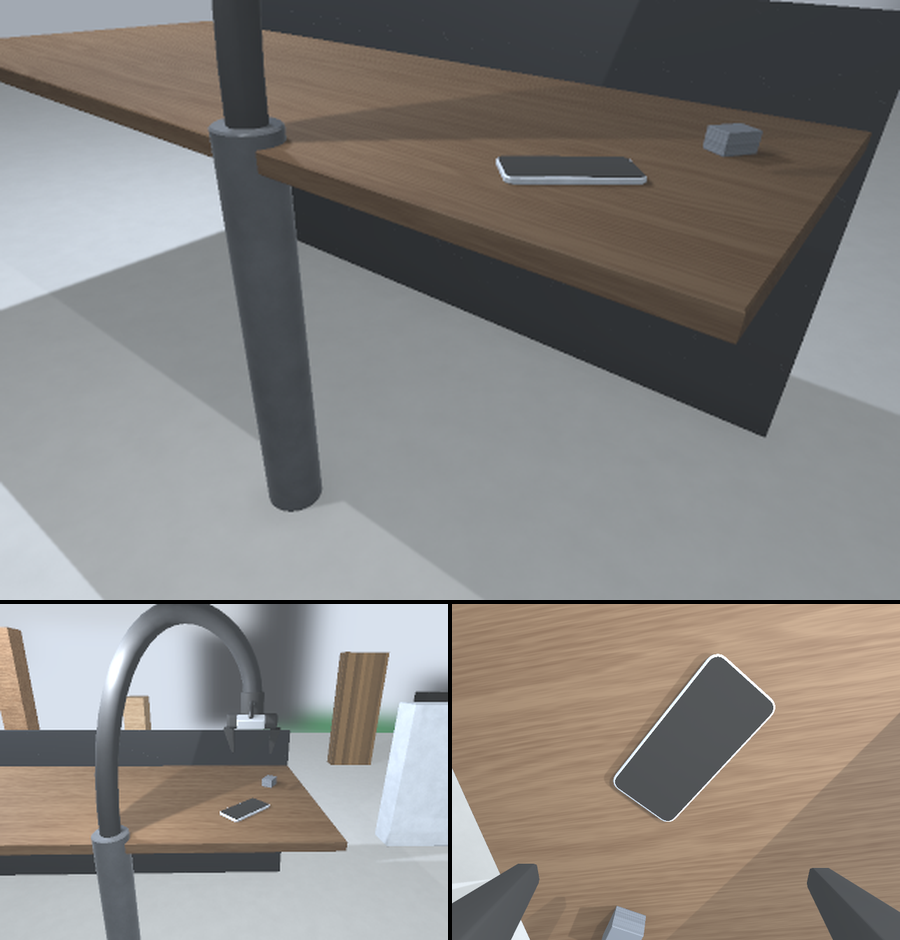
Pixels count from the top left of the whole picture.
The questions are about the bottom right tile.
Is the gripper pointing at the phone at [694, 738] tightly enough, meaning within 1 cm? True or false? False
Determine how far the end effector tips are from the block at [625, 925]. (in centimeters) 27.1 cm
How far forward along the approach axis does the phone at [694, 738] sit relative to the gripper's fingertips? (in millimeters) 176 mm
